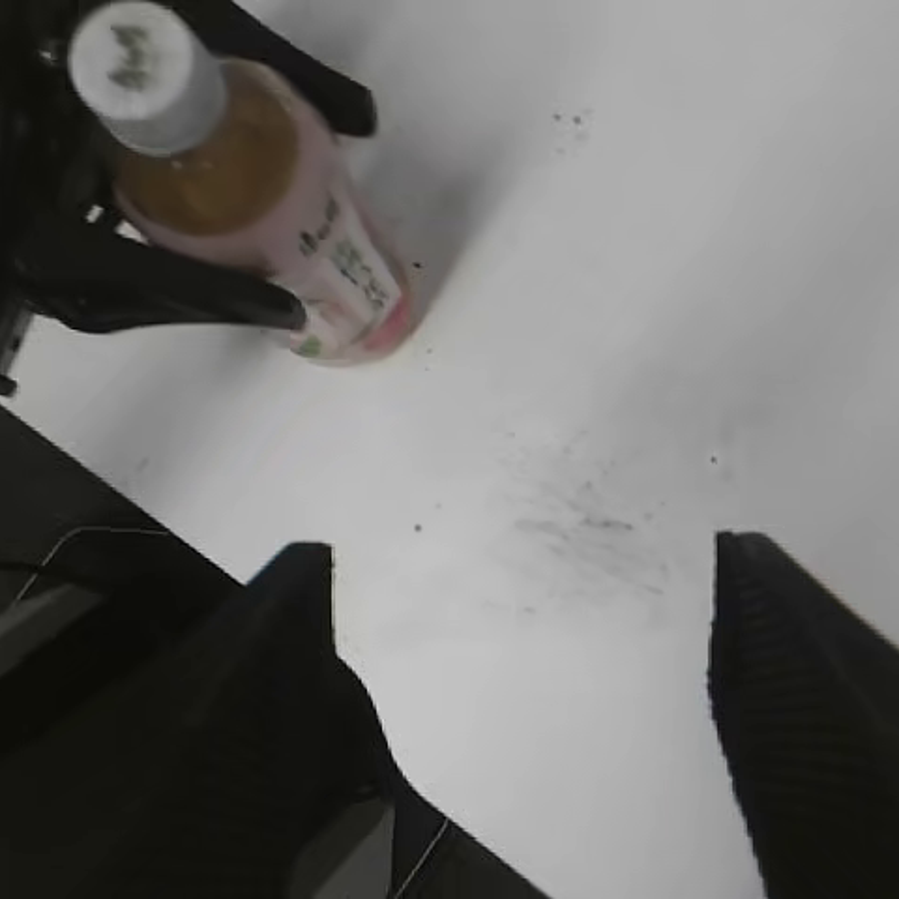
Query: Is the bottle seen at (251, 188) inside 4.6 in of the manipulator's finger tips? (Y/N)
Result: N
